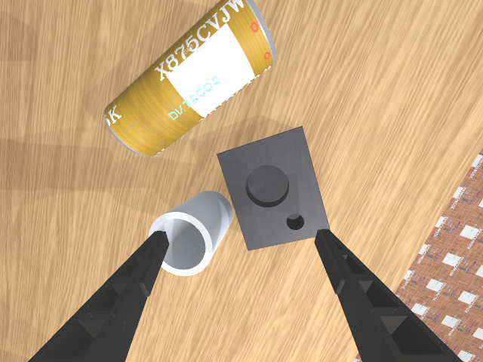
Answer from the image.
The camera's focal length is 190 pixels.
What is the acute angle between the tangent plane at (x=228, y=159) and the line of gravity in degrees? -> 90
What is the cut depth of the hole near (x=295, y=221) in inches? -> 1.0
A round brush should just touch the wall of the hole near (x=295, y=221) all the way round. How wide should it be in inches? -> 0.6
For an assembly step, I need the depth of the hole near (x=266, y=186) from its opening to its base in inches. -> 0.6
